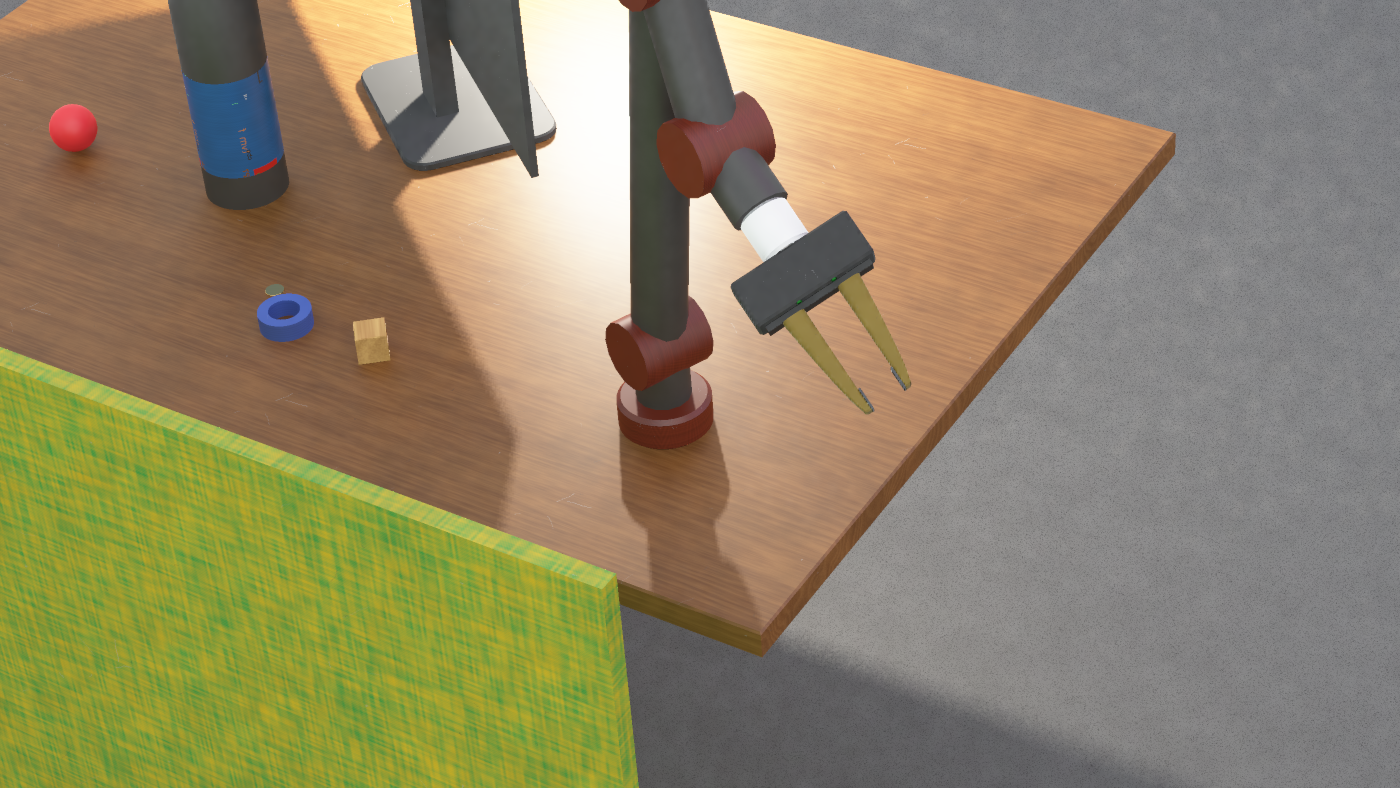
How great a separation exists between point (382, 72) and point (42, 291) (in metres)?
0.485

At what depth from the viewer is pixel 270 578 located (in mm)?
2443

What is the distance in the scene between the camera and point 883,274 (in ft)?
9.550

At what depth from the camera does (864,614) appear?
11.954ft

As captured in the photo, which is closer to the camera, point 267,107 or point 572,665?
point 572,665

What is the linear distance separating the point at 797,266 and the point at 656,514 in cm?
35.0

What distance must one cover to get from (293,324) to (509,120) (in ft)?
0.979

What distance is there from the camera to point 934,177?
3038 mm

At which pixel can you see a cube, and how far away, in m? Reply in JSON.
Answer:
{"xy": [371, 341], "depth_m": 2.832}

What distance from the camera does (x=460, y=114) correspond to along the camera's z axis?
316.8 cm

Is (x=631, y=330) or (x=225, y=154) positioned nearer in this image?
(x=631, y=330)

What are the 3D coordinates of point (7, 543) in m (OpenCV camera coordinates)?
(-0.622, 0.134, 2.637)

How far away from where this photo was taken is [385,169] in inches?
122.49

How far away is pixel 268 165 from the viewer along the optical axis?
3.050 meters

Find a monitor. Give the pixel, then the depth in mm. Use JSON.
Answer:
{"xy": [446, 96], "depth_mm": 3155}

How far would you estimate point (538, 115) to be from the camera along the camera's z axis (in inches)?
124.29

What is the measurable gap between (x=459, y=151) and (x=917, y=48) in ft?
5.542

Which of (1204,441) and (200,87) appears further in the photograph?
(1204,441)

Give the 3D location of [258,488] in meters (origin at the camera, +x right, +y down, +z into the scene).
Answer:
(-0.357, 0.076, 2.377)
